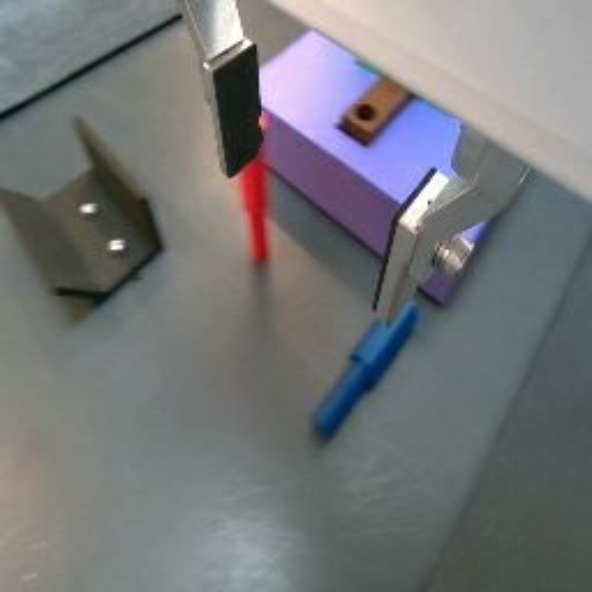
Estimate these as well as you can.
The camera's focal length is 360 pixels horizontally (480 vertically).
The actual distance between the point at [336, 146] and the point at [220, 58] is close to 17 centimetres.
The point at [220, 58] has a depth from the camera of 14 centimetres.
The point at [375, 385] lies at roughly 26 centimetres from the camera.
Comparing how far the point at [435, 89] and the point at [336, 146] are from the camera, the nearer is the point at [435, 89].
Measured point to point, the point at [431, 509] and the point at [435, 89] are 21 centimetres apart.
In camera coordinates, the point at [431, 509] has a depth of 22 centimetres.
